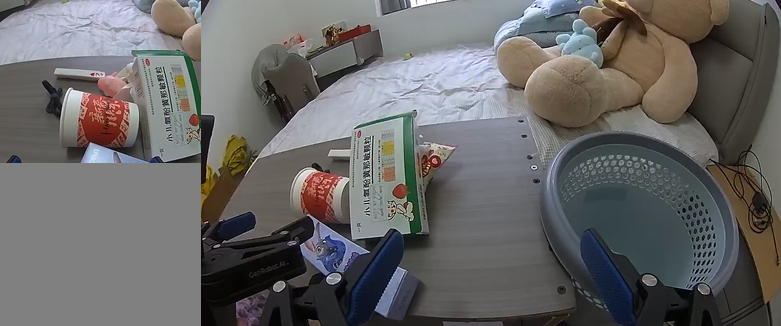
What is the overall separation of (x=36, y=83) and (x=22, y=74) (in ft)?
0.18

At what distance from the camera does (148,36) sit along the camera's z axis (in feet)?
2.25

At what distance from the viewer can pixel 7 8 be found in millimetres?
1235

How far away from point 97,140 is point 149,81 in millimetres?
87

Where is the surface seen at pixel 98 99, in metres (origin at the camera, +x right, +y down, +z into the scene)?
(-0.002, 0.020, 0.170)

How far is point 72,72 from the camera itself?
11.19 inches

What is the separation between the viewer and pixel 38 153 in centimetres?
18.2

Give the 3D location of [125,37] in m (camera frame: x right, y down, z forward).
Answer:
(0.109, -0.191, 0.660)

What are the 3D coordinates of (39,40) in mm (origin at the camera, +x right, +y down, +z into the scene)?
(-275, -201, 682)

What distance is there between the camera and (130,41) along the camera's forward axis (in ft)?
2.08

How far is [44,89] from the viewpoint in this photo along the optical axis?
0.912ft

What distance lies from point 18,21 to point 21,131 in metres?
1.08

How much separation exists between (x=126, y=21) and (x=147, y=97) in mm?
756

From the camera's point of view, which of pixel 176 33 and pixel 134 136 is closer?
pixel 134 136

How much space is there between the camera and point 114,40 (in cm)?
63.6

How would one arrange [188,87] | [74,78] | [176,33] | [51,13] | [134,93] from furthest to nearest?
[51,13], [176,33], [74,78], [134,93], [188,87]

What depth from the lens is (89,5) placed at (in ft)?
3.73

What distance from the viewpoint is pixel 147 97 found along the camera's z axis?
169 mm

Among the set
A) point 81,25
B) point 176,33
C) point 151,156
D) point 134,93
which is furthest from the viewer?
point 81,25

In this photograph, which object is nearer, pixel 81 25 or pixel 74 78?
pixel 74 78

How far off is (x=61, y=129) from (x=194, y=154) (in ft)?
0.51

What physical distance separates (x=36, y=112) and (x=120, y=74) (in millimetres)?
150

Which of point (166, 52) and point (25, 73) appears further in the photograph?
point (25, 73)
